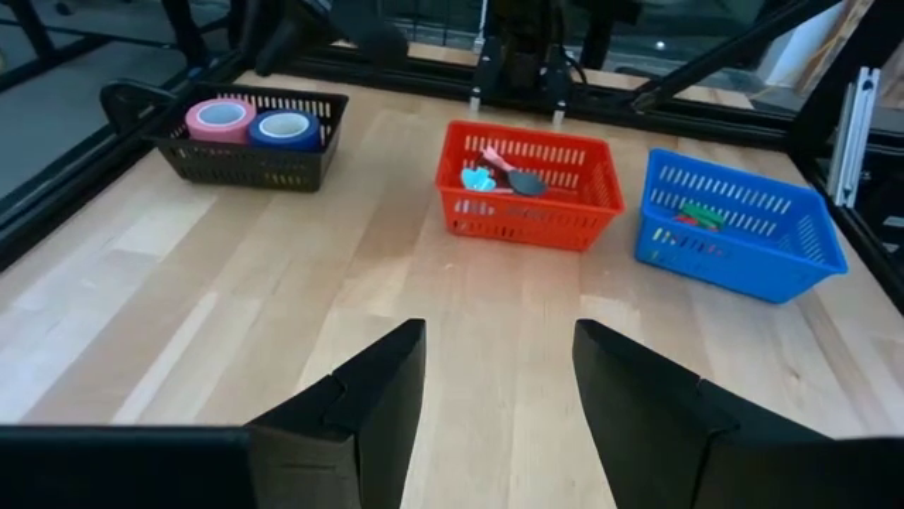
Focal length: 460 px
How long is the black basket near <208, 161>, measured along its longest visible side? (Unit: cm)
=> ~17.0 cm.
